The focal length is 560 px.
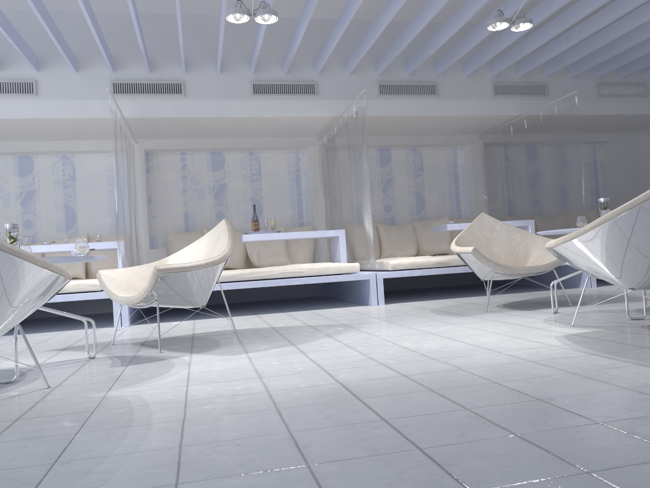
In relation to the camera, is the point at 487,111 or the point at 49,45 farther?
the point at 487,111

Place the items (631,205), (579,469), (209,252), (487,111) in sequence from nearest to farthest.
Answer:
1. (579,469)
2. (631,205)
3. (209,252)
4. (487,111)

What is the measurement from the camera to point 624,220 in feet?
8.21

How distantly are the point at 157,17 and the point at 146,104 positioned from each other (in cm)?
91

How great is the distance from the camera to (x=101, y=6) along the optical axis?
18.2 ft

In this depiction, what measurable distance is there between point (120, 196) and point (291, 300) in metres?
2.32

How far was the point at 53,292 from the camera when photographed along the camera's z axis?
2.10m

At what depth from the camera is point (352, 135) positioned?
5.63m

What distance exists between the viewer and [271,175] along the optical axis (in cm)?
718

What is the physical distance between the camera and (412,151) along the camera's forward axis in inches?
299

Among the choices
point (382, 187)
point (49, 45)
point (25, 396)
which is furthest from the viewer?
point (382, 187)

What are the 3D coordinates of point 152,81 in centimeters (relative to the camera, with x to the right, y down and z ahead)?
(-176, -165, 571)

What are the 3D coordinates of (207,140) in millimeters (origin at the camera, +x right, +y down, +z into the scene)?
(-1420, -1258, 6823)

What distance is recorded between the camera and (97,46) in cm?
564

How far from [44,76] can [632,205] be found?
17.5ft

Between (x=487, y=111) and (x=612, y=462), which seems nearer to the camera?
(x=612, y=462)

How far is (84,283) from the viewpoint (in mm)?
4574

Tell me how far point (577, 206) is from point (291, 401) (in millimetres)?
4787

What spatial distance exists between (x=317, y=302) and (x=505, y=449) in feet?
15.8

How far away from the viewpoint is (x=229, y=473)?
47.5 inches

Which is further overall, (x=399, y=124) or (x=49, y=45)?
(x=399, y=124)

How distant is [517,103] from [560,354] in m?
5.00

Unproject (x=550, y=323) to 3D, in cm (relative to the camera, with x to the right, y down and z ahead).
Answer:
(128, 45, 320)
